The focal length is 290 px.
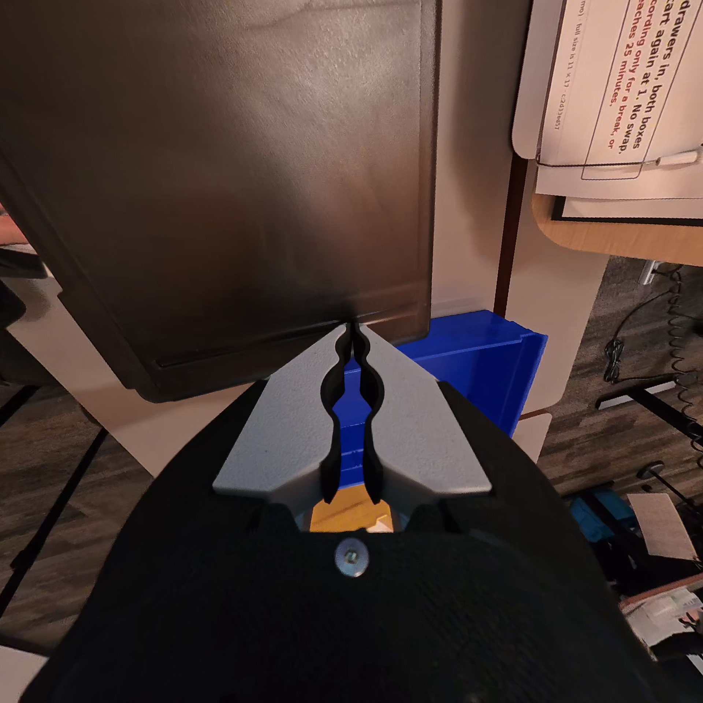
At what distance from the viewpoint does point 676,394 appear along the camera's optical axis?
207.6 centimetres

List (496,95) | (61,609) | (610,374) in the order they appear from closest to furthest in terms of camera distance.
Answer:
(496,95), (610,374), (61,609)

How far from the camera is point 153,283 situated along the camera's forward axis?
0.122 meters

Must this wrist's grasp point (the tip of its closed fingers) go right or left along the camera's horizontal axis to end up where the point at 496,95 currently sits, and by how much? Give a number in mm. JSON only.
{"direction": "right", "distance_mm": 144}

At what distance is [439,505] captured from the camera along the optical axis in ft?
0.202

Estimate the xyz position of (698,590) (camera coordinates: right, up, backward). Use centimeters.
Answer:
(258.4, -177.7, -219.7)

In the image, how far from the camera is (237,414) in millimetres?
82

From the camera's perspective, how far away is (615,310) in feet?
4.906

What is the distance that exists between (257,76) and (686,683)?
591.8cm

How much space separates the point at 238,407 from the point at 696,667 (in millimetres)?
5796

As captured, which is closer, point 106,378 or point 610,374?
point 106,378

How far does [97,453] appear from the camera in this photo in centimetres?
133.9

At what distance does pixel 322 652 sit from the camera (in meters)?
0.040

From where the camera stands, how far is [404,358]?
0.346 feet

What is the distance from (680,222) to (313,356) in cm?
28.3

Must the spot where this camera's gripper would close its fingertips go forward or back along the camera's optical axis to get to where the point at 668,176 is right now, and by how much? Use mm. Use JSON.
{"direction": "forward", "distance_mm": 49}

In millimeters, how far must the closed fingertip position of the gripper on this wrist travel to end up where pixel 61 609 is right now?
3173

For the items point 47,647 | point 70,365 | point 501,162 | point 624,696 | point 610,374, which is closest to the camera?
point 624,696

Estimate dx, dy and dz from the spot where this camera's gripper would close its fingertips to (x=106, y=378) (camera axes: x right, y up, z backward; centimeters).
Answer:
(-30.7, -4.8, -21.6)

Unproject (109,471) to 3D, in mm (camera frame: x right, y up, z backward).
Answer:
(-1154, -574, -1408)

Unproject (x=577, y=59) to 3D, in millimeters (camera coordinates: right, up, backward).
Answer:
(149, 192, -194)

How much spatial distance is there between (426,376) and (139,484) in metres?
1.902

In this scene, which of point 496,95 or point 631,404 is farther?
point 631,404

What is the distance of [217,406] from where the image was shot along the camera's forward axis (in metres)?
0.430

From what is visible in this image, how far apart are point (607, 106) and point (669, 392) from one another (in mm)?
2777

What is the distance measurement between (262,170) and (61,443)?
174.2 centimetres

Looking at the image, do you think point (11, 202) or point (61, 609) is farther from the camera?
point (61, 609)
